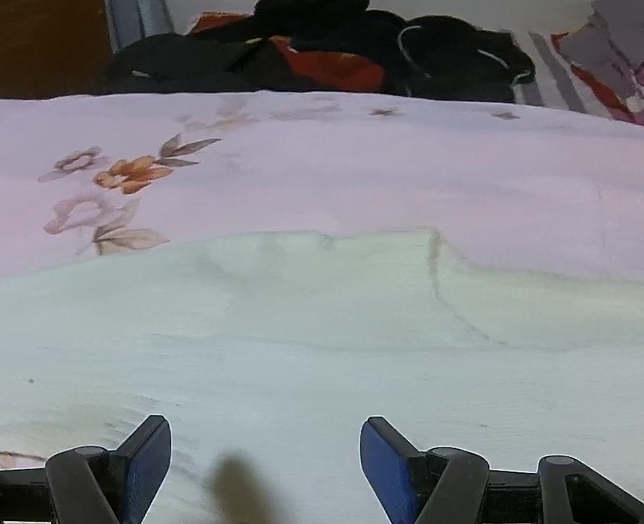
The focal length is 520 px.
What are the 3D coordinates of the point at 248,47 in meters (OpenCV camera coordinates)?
(-0.155, -0.486, 1.097)

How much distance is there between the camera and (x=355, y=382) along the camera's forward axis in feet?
0.693

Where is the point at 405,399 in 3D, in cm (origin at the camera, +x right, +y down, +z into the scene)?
(3.4, 5.5, 20.3)

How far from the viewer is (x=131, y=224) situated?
1.016 ft

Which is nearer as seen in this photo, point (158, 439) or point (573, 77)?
point (158, 439)

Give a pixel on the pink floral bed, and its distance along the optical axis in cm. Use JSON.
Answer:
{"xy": [337, 154], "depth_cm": 35.6}

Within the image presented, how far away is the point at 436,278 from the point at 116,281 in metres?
0.171

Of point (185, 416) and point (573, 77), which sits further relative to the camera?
point (573, 77)

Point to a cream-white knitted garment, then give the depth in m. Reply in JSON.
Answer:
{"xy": [267, 336], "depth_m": 0.233}

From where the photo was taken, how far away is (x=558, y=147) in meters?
0.353

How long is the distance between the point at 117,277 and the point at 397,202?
0.551 ft

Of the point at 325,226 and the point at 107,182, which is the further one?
the point at 107,182

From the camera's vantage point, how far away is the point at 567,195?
0.307m

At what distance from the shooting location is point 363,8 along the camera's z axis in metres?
1.326

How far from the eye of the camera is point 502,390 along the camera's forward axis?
20.2 centimetres

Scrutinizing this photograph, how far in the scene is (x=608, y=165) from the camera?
33.6 centimetres

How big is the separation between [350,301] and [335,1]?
125.9cm

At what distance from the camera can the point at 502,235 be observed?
28.1 centimetres

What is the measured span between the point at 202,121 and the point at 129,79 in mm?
741
